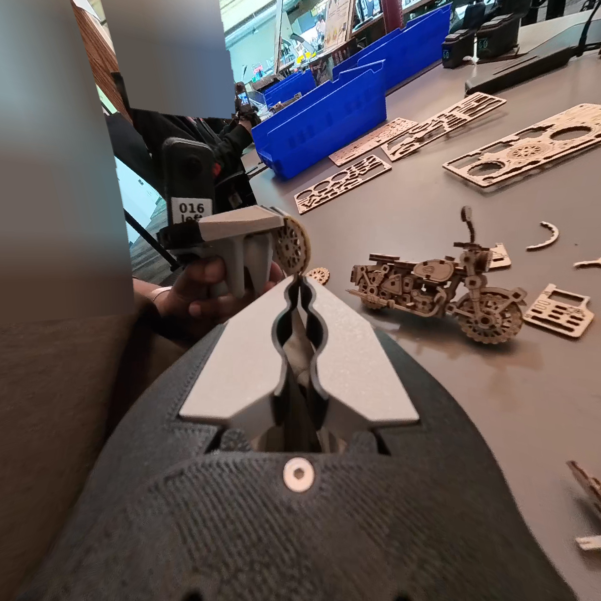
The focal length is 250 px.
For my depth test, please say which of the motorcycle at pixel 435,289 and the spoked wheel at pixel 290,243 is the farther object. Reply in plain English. The motorcycle.
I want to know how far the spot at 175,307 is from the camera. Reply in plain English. About 9.9in.
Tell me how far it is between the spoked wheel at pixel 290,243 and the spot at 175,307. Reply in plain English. approx 6.4in
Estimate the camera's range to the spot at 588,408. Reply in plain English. Roughly 5.2in from the viewpoint.
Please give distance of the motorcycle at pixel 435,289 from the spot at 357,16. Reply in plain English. About 201.4in, straight-line.
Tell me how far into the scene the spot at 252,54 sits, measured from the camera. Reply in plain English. 173.4in, roughly.
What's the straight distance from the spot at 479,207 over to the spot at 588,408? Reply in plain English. About 8.3in.
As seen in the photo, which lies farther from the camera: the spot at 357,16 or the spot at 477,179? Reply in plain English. The spot at 357,16 is the farther one.
